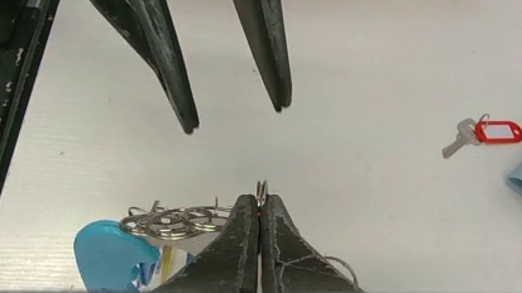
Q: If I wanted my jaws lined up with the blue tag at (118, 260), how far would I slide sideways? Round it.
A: 2in left
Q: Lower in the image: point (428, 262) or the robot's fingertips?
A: point (428, 262)
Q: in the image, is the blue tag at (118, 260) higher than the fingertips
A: no
